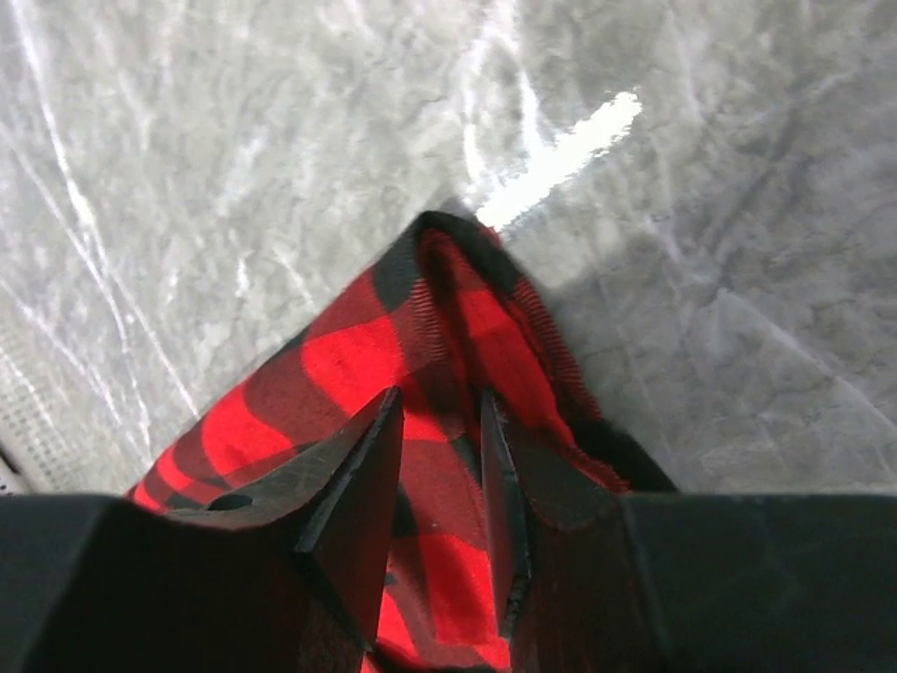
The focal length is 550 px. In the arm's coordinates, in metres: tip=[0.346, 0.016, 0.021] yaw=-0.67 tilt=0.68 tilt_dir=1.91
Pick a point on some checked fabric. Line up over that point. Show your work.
Checked fabric: at (443, 321)
Where the gripper would land: (440, 402)
Offset right in the image ≈ 0.002 m
Offset up in the image ≈ 0.025 m
Image right, in the arm's axes = (cos(yaw), sin(yaw)) = (cos(-0.67), sin(-0.67)) = (0.784, -0.621)
Image up, in the arm's axes = (-sin(yaw), cos(yaw)) = (0.621, 0.784)
Move = offset right × image right + offset up × image up = 0.002 × (0.784, -0.621) + 0.025 × (0.621, 0.784) = (0.017, 0.018) m
Goal = tip + move = (0.346, 0.016) + (0.017, 0.018) = (0.363, 0.034) m
Length of the move = √(0.017² + 0.018²) = 0.025 m
Lined up before the move (within 0.02 m)? 0.025 ≥ 0.02, so no
